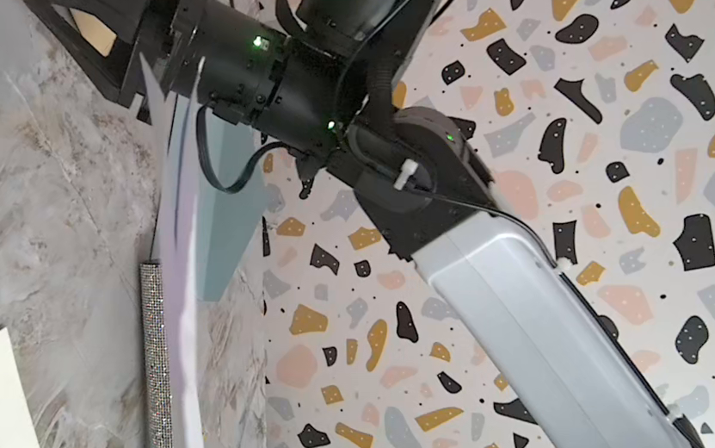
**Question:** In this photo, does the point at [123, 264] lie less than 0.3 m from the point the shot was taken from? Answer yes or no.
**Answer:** No.

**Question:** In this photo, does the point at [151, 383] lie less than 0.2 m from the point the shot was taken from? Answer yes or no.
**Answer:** No.

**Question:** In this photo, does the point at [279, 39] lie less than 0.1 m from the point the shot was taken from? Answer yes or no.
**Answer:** No.

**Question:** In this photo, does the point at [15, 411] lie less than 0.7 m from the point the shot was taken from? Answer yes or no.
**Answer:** Yes.

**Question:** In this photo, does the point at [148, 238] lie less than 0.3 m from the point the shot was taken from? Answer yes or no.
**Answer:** No.

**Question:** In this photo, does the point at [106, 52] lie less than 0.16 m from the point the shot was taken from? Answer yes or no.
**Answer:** No.

